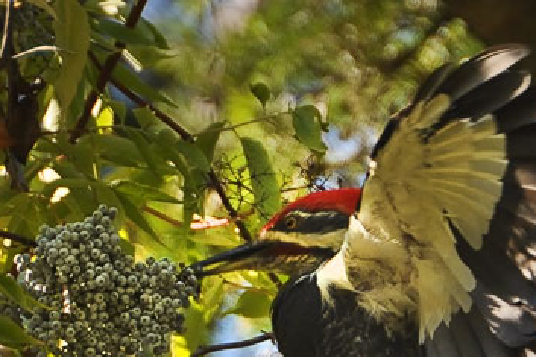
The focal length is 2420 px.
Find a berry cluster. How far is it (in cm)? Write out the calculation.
Location: (100, 293)
Edges: (17, 260), (181, 325)
Size in pixels = sqrt((181 - 17)^2 + (325 - 260)^2) = 176 px
Real size ≈ 11.9 cm
Distance = focal length * real size / size in pixels = 2420 * 11.9 / 176 = 163.6 cm
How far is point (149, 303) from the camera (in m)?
1.633
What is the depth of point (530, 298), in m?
1.774
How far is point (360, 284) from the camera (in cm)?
186.0
